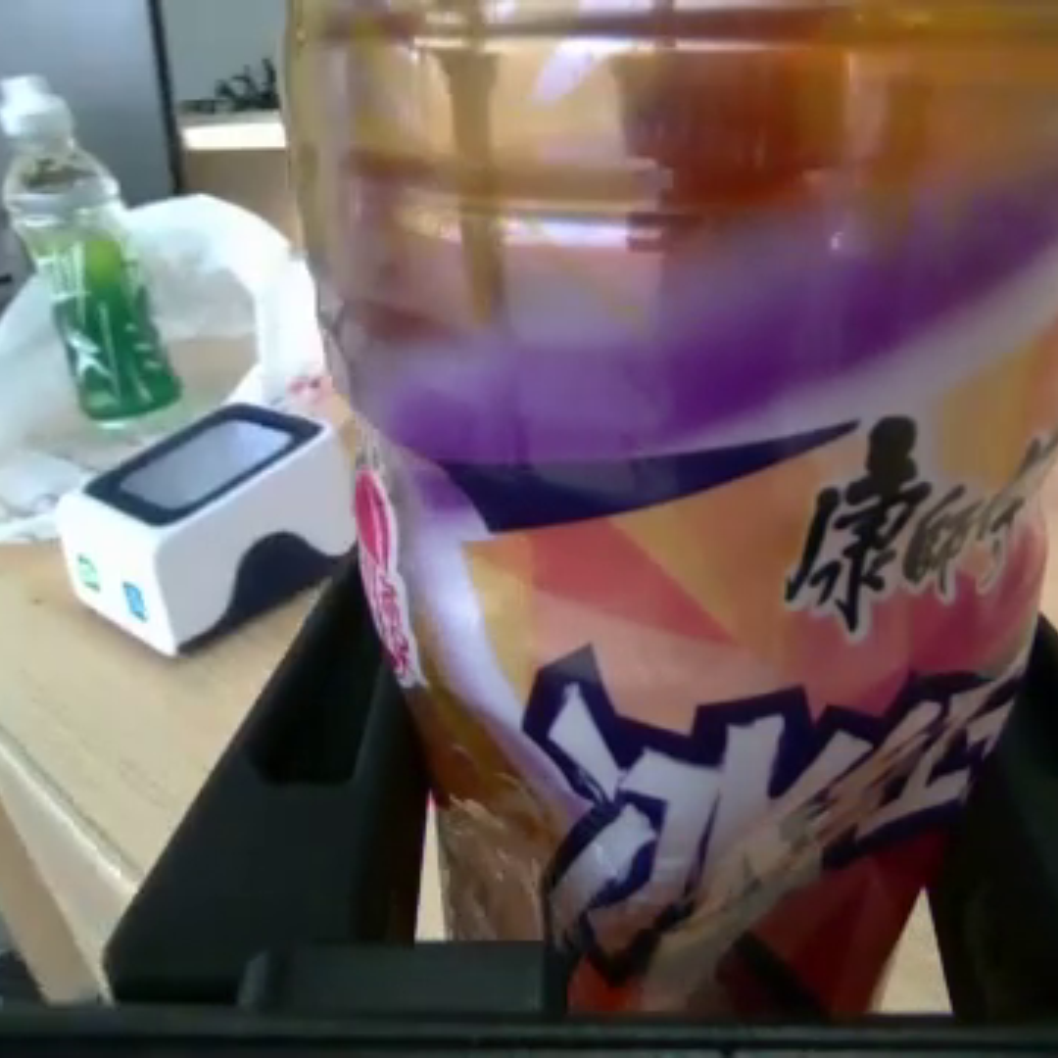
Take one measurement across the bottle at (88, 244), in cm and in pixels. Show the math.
Real span: about 6.1 cm
Endpoints: (33, 265), (124, 231)
Apparent span = sqrt((124 - 33)^2 + (265 - 231)^2) = 97 px
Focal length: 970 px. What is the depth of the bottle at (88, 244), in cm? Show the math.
Depth = focal length * real span / apparent span = 970 * 6.1 / 97 = 61.0 cm
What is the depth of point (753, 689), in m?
0.068
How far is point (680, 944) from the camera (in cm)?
8.0
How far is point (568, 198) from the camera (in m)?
0.054
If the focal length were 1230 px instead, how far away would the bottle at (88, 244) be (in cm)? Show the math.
Depth = focal length * real span / apparent span = 1230 * 6.1 / 97 = 77.4 cm
